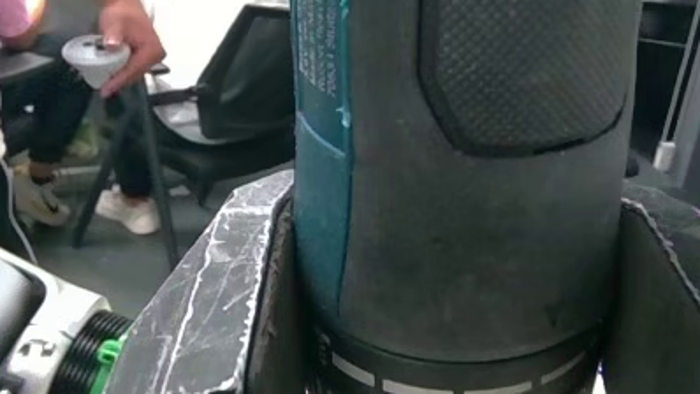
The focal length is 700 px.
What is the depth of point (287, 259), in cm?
7.7
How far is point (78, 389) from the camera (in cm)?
29.5
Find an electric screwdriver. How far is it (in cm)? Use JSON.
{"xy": [468, 0], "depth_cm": 6.0}
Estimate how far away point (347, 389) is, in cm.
7.9
